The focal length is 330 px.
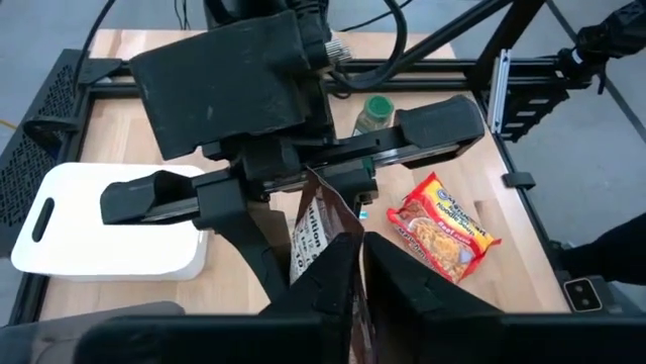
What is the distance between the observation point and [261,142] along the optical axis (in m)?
0.139

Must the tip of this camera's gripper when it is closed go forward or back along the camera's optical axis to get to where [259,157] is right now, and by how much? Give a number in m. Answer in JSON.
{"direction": "forward", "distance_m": 0.031}

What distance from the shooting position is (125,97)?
565mm

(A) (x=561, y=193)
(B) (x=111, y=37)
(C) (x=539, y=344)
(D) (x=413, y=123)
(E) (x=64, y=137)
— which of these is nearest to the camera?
(C) (x=539, y=344)

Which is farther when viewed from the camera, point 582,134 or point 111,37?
point 582,134

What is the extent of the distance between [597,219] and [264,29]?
2.000 meters

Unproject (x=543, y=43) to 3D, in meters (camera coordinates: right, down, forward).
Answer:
(1.487, -0.964, 2.209)

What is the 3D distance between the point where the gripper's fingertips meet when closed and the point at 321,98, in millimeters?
64

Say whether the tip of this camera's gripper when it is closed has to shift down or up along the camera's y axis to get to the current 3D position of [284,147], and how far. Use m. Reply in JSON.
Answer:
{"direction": "up", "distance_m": 0.035}

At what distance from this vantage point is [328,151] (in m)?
0.155

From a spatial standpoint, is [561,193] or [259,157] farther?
[561,193]

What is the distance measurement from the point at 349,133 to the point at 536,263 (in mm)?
368

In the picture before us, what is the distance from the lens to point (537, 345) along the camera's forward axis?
0.115 feet

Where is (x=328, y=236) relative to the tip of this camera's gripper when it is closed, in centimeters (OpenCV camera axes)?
(-0.9, -0.1, 0.8)

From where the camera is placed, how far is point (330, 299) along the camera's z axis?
6.3 centimetres

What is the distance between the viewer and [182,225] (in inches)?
15.51

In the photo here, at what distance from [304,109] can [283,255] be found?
0.272 ft

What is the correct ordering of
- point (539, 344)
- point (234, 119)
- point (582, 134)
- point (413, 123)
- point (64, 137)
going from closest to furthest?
point (539, 344) → point (234, 119) → point (413, 123) → point (64, 137) → point (582, 134)

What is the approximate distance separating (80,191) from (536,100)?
86.1 cm

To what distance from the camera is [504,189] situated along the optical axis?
0.571 metres

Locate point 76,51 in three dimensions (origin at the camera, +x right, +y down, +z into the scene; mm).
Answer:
(-750, -403, 971)

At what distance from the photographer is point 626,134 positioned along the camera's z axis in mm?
1865

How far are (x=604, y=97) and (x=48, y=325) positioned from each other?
8.849 ft

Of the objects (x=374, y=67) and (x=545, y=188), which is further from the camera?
(x=545, y=188)

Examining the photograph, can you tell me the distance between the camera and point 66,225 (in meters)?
0.394

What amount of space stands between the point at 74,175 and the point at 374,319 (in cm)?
45.8

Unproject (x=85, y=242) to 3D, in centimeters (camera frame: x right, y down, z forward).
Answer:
(-28.4, 6.7, 38.2)
